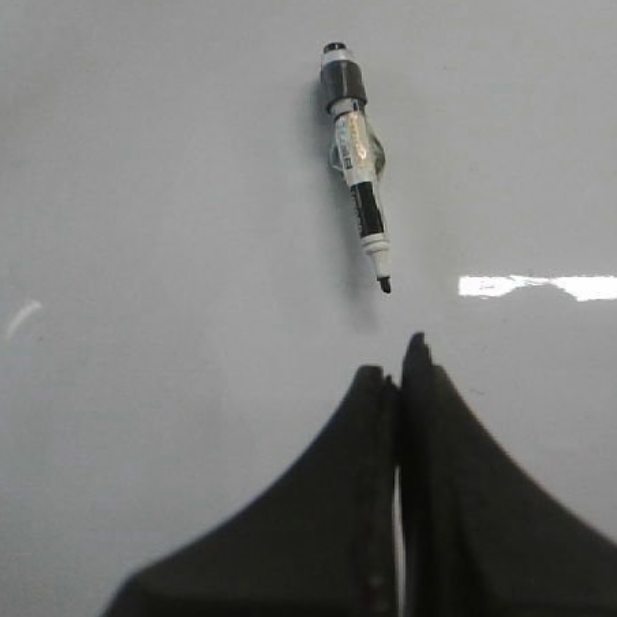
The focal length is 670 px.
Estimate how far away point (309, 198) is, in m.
0.379
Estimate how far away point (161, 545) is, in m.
0.354
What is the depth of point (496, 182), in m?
0.377
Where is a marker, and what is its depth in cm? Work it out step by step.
Position in the image: (355, 153)
Edge pixels: (344, 45), (368, 257)
Apparent span = sqrt((368 - 344)^2 + (257 - 45)^2) = 213 px
Real span ≈ 11.8 cm
Distance = focal length * real span / apparent span = 670 * 11.8 / 213 = 37.1 cm
